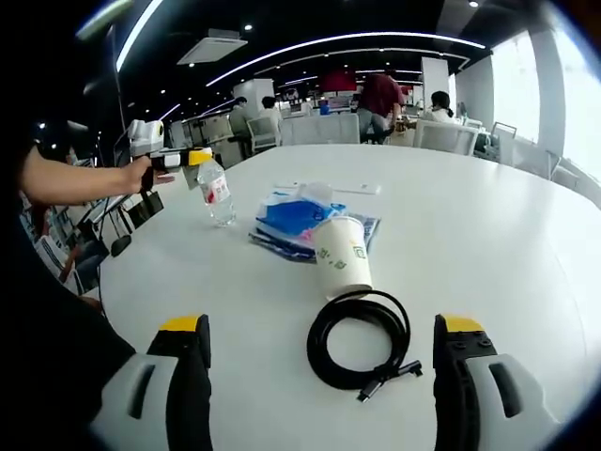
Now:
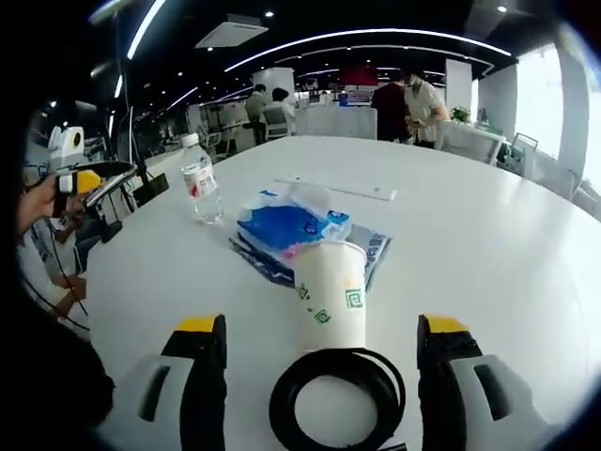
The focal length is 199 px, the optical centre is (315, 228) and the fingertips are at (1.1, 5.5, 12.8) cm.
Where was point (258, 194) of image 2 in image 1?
[271, 195]
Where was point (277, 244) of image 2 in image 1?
[292, 231]
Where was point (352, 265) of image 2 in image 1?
[355, 231]
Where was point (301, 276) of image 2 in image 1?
[320, 243]
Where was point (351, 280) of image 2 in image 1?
[356, 241]
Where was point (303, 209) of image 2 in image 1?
[311, 202]
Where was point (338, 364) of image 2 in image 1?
[355, 307]
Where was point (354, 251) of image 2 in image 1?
[355, 223]
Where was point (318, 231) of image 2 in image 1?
[325, 217]
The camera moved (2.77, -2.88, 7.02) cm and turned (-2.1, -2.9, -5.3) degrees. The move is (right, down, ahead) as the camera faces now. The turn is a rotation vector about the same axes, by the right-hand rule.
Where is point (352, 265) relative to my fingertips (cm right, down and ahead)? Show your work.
Same point in image 1: (355, 231)
Lens distortion: small
With the camera's turn undone = (355, 231) rotated by (2.1, 2.9, 5.3) degrees = (365, 228)
Parallax in y = 228 - 265 = -37 px
Pixels from centre = 228 - 228 = 0 px
Depth = (focal length * move down - pixels from centre * move ahead) / parallax = (199 * (-2.88) - 0 * 7.02) / (-37) = (-573.12 - 0) / (-37) = -573.12 / (-37) = 15.5 cm
Right of the camera = (x - centre x) * depth / focal length = (352 - 315) * 15.5 / 199 = 2.9 cm
Down from the camera = (y - centre y) * depth / focal length = (265 - 228) * 15.5 / 199 = 2.9 cm
Offset = (right, down, depth) - fingertips = (2.9, 2.9, 15.5) - (1.1, 5.5, 12.8) = (1.8, -2.6, 2.7) cm
If I closed now, would that point be between the fingertips? no
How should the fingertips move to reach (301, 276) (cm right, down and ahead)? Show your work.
Same point in image 1: (320, 243)
Lens distortion: small
With the camera's turn undone = (320, 243) rotated by (2.1, 2.9, 5.3) degrees = (329, 237)
Parallax in y = 237 - 276 = -39 px
Pixels from centre = 237 - 228 = 9 px
Depth = (focal length * move down - pixels from centre * move ahead) / parallax = (199 * (-2.88) - 9 * 7.02) / (-39) = (-573.12 - 63.18) / (-39) = -636.3 / (-39) = 16.3 cm
Right of the camera = (x - centre x) * depth / focal length = (301 - 315) * 16.3 / 199 = -1.1 cm
Down from the camera = (y - centre y) * depth / focal length = (276 - 228) * 16.3 / 199 = 3.9 cm
Offset = (right, down, depth) - fingertips = (-1.1, 3.9, 16.3) - (1.1, 5.5, 12.8) = (-2.2, -1.6, 3.5) cm
If I closed now, would that point be between the fingertips? no
